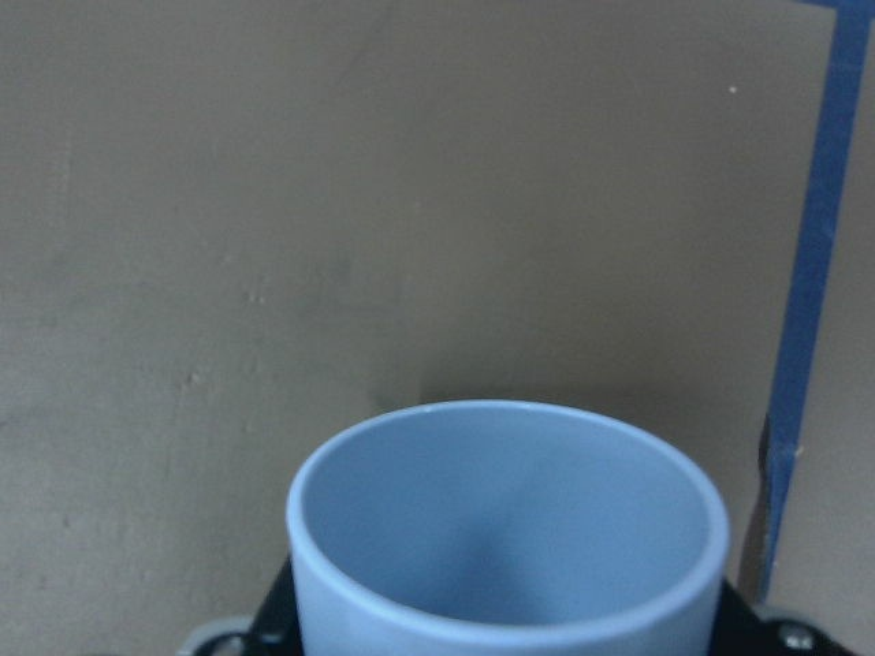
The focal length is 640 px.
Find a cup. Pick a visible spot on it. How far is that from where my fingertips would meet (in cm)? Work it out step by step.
Where the fingertips would meet: at (487, 558), depth: about 16.0 cm
Cup: at (460, 526), depth: about 15.8 cm
Forward = object depth - fingertip depth = 15.8 - 16.0 = -0.2 cm
Right of the fingertips: about -0.7 cm
Down from the fingertips: about -0.9 cm
Total distance = sqrt(forward^2 + right^2 + down^2) = sqrt((-0.2)^2 + (-0.7)^2 + (-0.9)^2) = 1.2 cm
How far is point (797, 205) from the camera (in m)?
0.170
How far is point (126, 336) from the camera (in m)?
0.160
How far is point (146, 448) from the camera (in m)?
0.162
